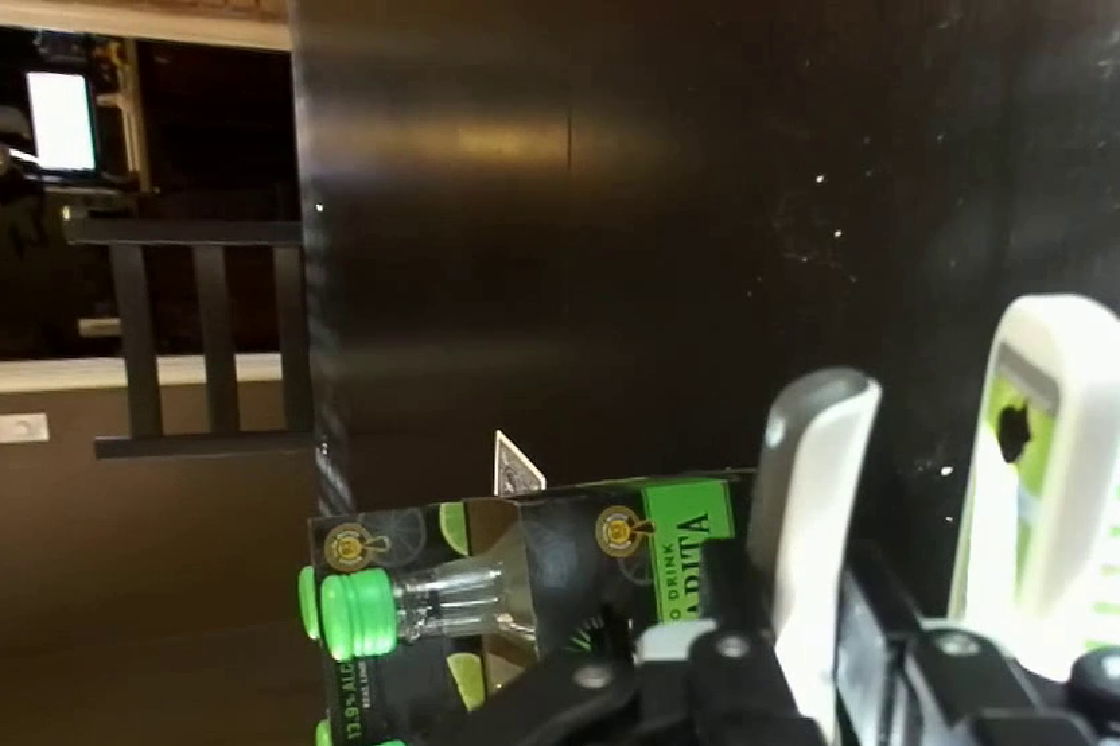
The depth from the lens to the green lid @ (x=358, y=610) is 29 centimeters.
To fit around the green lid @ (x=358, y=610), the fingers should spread 2 centimeters.
